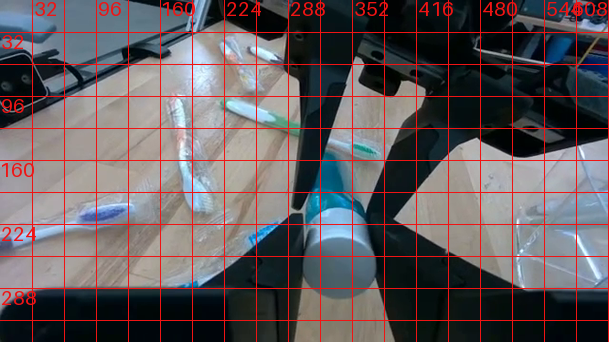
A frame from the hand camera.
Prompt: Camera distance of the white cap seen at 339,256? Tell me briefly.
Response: I'd say 9.1 centimeters.

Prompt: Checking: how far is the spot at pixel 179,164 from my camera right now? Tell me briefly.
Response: 25.1 centimeters or so.

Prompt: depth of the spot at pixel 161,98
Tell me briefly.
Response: Depth: 34.2 centimeters.

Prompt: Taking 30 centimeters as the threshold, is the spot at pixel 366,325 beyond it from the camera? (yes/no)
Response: no

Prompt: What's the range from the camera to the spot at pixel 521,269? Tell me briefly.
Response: Roughly 22.2 centimeters from the viewpoint.

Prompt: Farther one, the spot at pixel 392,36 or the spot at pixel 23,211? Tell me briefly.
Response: The spot at pixel 23,211, it's more distant.

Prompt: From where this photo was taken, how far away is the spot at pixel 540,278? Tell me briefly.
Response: Close to 21.7 centimeters.

